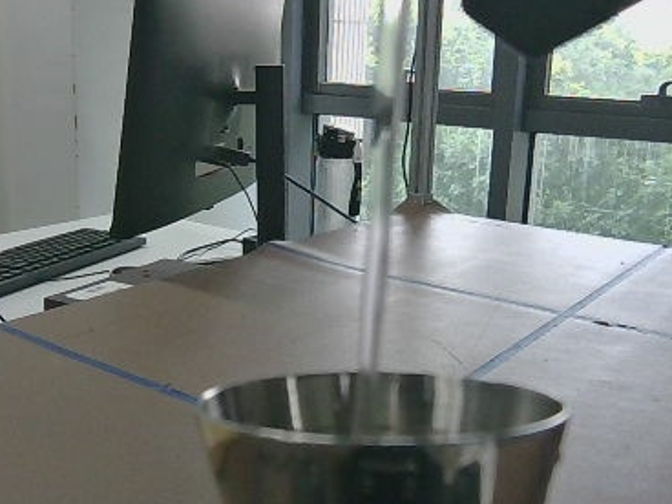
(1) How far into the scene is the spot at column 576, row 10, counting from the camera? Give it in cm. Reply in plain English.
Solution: Relative to the camera, the spot at column 576, row 10 sits at a depth of 13.3 cm.
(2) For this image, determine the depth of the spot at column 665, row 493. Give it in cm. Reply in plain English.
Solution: From the lens, the spot at column 665, row 493 is about 54.0 cm away.
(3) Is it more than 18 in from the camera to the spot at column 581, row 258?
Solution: yes
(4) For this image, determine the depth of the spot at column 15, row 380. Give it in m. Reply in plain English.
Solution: Seen from the camera, the spot at column 15, row 380 lies at a depth of 0.659 m.
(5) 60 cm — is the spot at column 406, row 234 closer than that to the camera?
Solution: no
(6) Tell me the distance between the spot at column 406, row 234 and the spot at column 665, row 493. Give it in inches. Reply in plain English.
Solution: The distance from the spot at column 406, row 234 to the spot at column 665, row 493 is 28.5 in.
